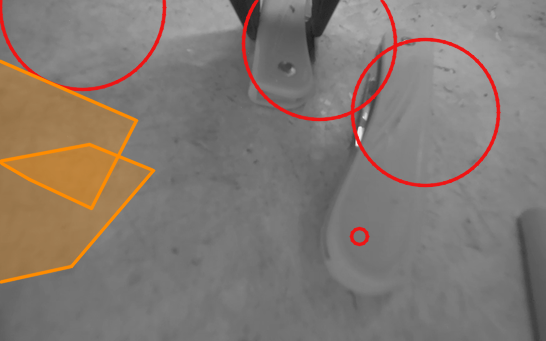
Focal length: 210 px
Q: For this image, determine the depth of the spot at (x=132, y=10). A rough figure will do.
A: 93 mm
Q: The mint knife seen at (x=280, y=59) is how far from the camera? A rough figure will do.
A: 77 mm
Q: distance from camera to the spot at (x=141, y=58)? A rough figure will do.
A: 82 mm
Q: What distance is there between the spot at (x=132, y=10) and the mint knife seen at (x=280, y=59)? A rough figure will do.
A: 74 mm
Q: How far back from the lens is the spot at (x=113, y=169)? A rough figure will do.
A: 64 mm
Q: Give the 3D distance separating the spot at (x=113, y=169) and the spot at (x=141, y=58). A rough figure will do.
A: 44 mm
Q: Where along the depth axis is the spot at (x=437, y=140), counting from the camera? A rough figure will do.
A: 74 mm
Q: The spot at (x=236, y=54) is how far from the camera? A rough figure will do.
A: 86 mm
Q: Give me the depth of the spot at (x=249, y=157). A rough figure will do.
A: 68 mm
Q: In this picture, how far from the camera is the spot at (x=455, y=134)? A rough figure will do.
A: 76 mm
